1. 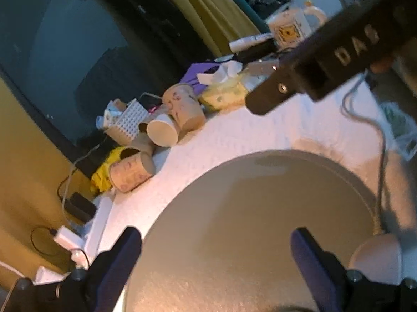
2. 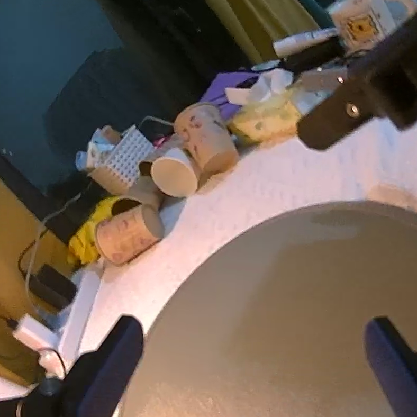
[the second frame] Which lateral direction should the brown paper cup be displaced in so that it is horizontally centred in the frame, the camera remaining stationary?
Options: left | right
right
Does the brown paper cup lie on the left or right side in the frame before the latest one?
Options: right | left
left
